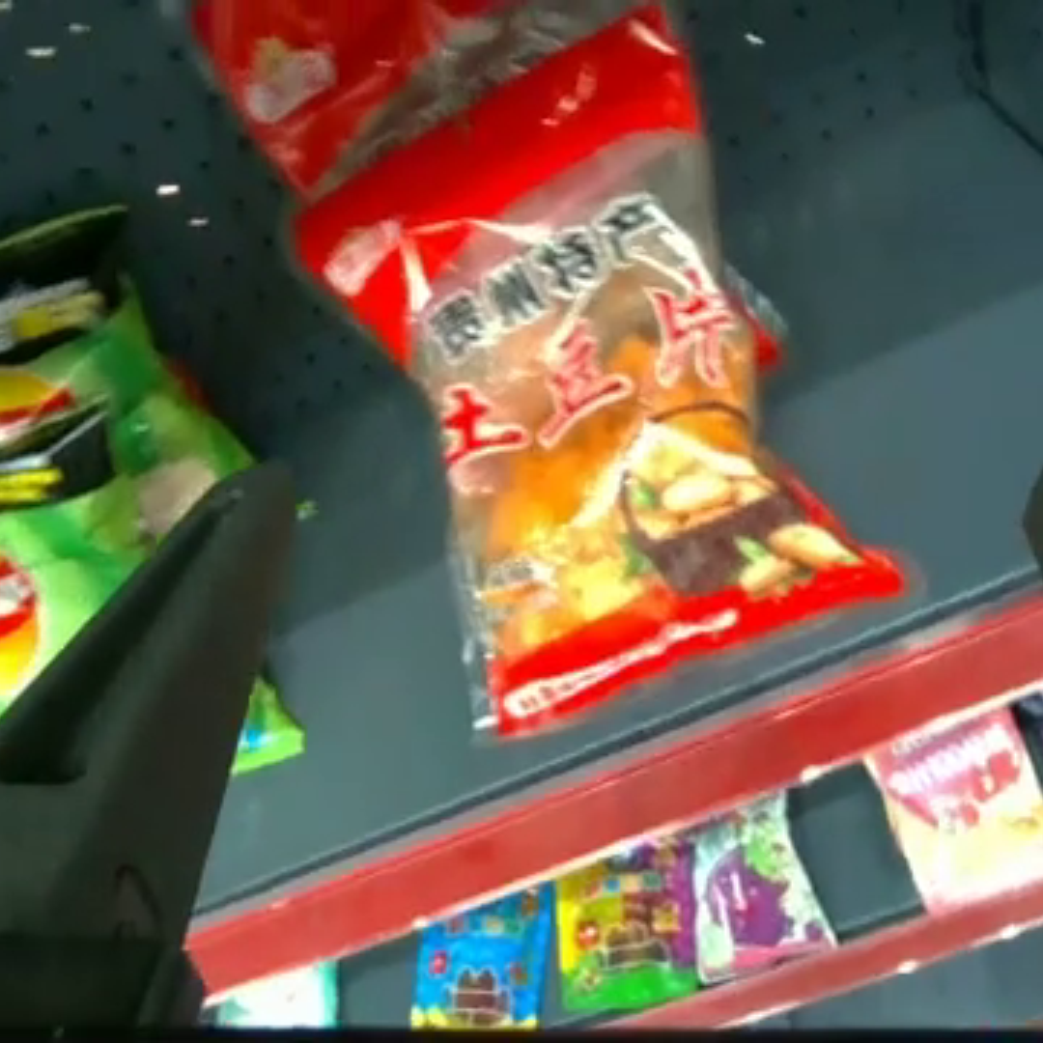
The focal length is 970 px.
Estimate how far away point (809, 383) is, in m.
0.458
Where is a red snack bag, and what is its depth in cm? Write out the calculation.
Pixel: (511, 247)
Opposite edges: (469, 114), (695, 653)
Span in pixels = √((695 - 469)² + (653 - 114)²) = 584 px
Actual span ≈ 24.7 cm
Distance from the camera = focal length · actual span / span in pixels = 970 · 24.7 / 584 = 41.0 cm
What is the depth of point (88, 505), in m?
0.434
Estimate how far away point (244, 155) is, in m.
0.479
